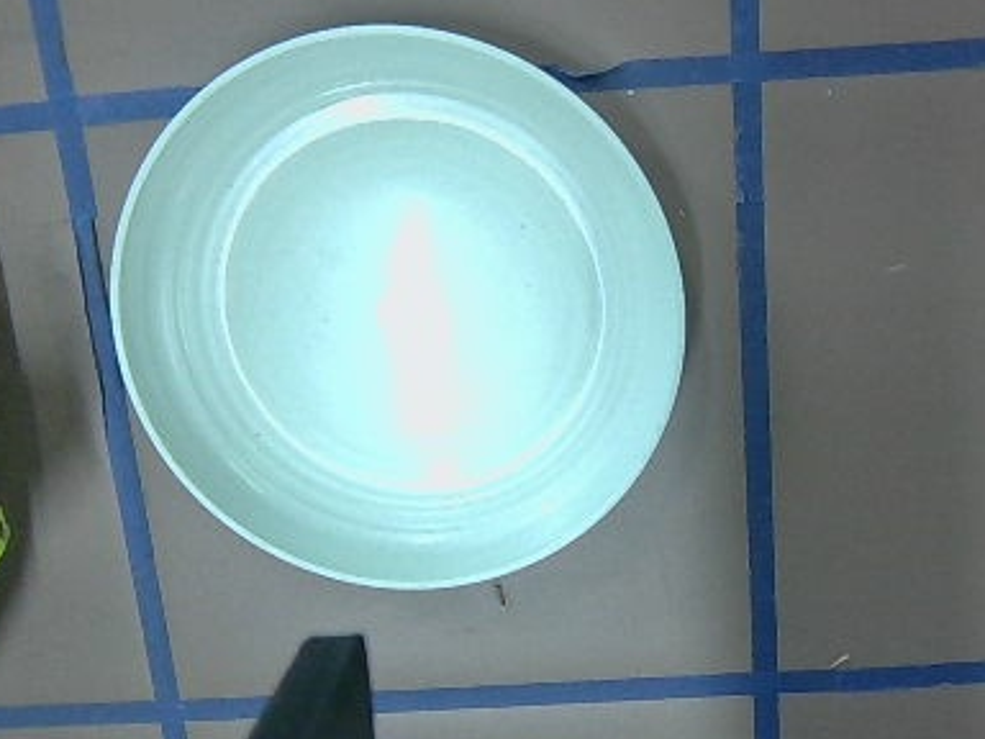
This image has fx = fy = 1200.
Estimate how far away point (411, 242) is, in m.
0.422
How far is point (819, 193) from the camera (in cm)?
42.1
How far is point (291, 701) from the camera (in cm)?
12.5
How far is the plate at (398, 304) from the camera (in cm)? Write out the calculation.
Physical size ≈ 19.6 cm
Opposite edges: (114, 306), (683, 306)
Size in the image = 683 − 114 = 569 px
Depth = focal length × physical size / size in the image = 1200 × 19.6 / 569 = 41.3 cm
